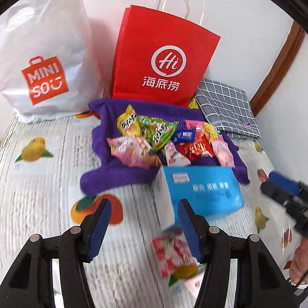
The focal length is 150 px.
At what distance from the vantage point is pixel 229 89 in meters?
0.500

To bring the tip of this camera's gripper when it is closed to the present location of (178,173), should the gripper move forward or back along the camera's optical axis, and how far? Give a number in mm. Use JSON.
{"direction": "forward", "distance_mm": 84}

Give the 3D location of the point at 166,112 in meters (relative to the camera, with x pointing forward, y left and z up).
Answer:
(0.383, -0.035, 0.112)

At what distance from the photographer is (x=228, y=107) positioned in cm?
47.4

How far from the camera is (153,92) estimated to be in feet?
1.148

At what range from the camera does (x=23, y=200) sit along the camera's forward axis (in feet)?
0.516

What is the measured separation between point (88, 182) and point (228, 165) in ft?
0.913

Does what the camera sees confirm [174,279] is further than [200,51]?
No

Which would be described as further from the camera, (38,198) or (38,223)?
(38,198)

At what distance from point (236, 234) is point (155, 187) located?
0.664 feet

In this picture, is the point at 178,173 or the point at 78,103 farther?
the point at 78,103

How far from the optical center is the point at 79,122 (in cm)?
29.5

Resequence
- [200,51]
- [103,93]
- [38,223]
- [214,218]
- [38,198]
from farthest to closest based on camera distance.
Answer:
[103,93] → [200,51] → [214,218] → [38,198] → [38,223]

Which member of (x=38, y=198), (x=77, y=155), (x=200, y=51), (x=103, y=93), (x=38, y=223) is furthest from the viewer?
(x=103, y=93)

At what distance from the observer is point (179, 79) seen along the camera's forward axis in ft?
1.084

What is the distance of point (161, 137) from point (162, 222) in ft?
0.474

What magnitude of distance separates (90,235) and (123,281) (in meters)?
0.149

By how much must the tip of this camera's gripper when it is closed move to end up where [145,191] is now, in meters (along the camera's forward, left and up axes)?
(0.114, 0.006, -0.020)

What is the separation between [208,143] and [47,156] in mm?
326

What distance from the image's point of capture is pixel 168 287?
0.146 m

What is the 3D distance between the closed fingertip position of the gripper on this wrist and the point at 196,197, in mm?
98

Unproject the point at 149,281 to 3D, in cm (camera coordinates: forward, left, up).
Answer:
(14.8, 0.3, -17.9)

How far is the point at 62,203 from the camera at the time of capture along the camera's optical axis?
0.183 meters

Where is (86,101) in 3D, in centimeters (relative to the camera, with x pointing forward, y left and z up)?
(29.1, 15.0, 12.2)

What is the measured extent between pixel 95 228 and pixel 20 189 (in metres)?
0.211

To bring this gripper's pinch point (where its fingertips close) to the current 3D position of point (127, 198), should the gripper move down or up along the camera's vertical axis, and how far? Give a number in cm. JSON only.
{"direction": "down", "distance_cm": 2.8}

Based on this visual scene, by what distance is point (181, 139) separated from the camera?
0.309 metres
